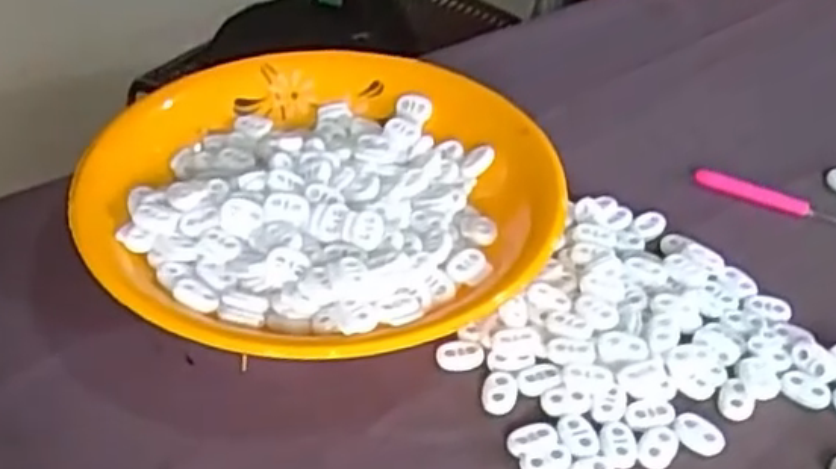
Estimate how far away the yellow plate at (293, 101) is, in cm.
47.9
